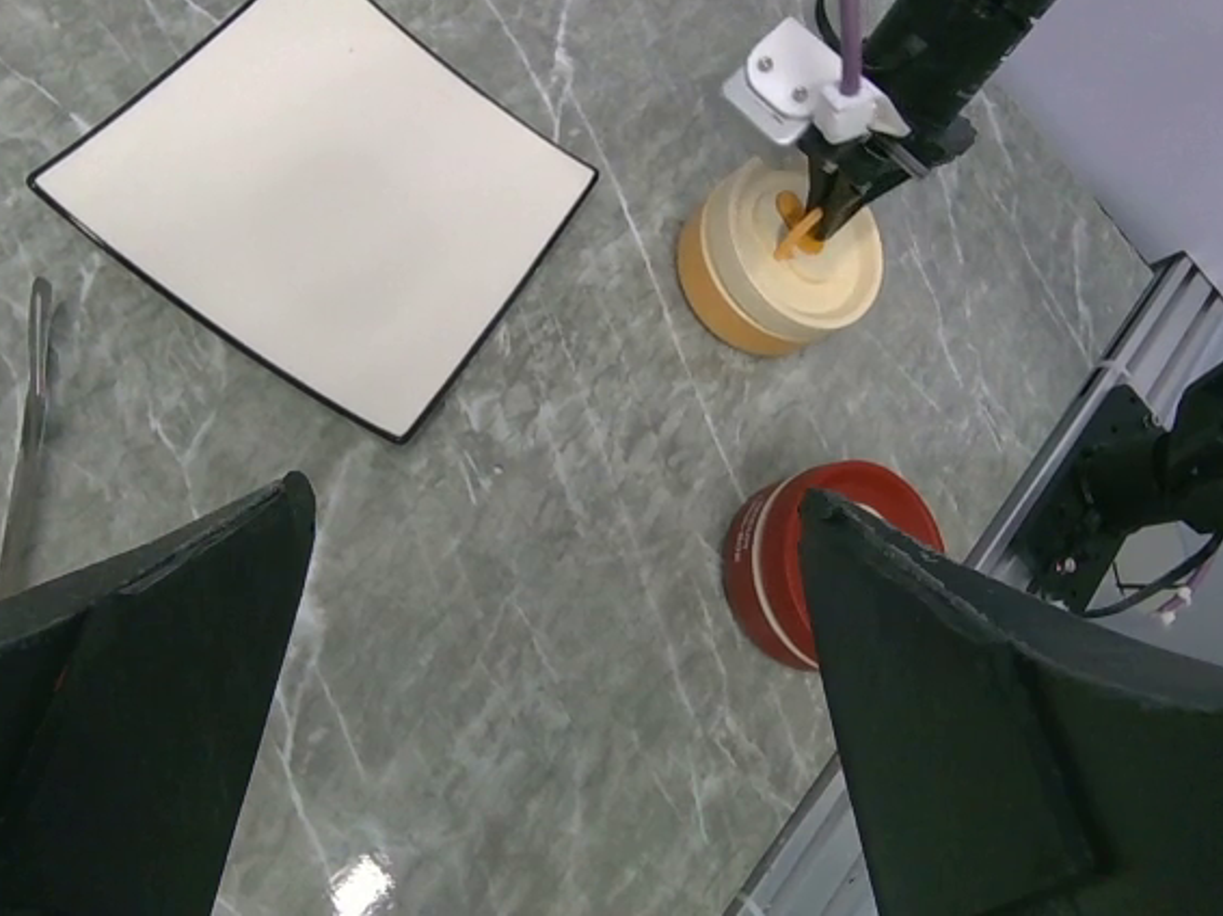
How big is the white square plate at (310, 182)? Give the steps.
Physical span ~ 21.4 cm
Edge pixels: (174, 69), (493, 323)
Span in pixels = sqrt((493 - 174)**2 + (323 - 69)**2) = 408 px
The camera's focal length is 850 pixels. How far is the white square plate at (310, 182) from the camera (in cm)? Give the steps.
Distance = focal length * physical span / span in pixels = 850 * 21.4 / 408 = 44.6 cm
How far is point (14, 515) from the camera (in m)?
0.371
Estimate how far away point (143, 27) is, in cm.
45.7
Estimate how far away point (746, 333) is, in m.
0.516
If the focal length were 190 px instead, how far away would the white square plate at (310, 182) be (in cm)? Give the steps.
Distance = focal length * physical span / span in pixels = 190 * 21.4 / 408 = 10.0 cm
